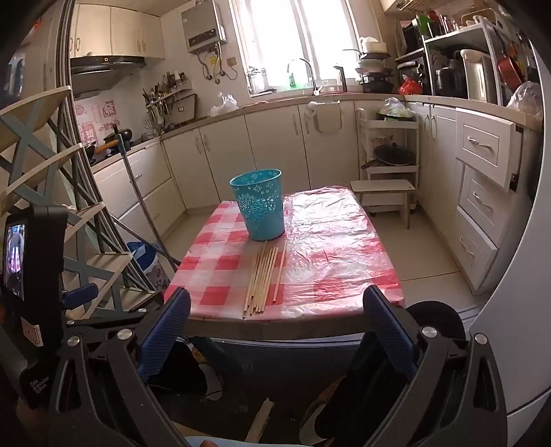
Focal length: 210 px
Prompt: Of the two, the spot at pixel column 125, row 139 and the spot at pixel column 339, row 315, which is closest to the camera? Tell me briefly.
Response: The spot at pixel column 339, row 315, it seems.

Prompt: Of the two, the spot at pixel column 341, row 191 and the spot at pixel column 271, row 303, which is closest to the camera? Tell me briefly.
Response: The spot at pixel column 271, row 303, it seems.

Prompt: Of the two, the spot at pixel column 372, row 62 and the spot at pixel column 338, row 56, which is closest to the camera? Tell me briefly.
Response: The spot at pixel column 372, row 62, it seems.

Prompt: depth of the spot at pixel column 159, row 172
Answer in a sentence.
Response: The spot at pixel column 159, row 172 sits about 58 inches away.

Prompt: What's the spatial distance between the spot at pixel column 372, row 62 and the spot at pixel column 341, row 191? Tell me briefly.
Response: Approximately 50 inches.

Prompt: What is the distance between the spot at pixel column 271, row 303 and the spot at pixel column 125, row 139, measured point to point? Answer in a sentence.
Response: It comes to 68 inches.

